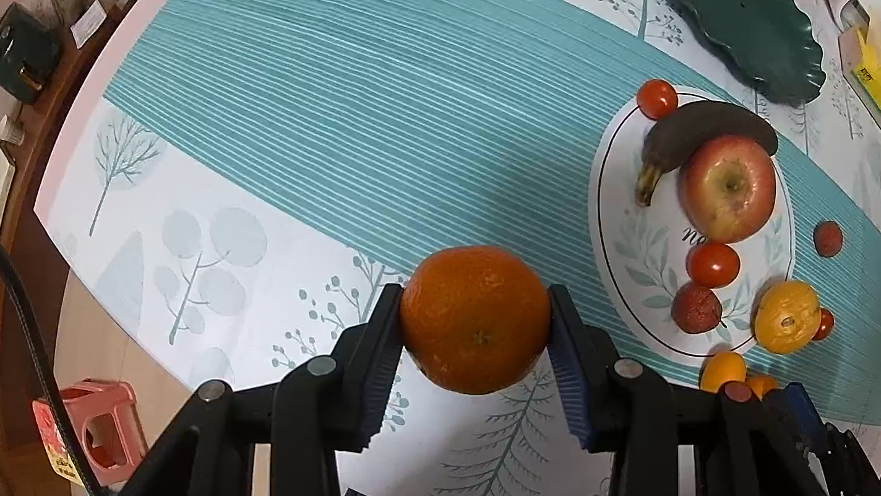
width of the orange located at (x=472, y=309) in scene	4.1 cm
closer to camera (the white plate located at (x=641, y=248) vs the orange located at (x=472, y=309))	The orange
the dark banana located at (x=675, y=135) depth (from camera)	21.3 cm
